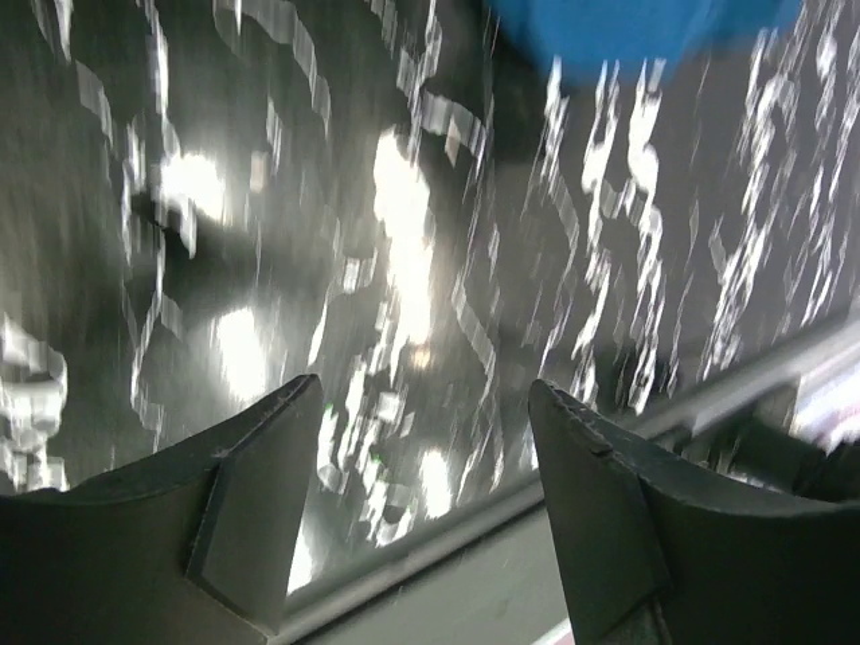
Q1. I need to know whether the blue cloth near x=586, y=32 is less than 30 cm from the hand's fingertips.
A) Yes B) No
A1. A)

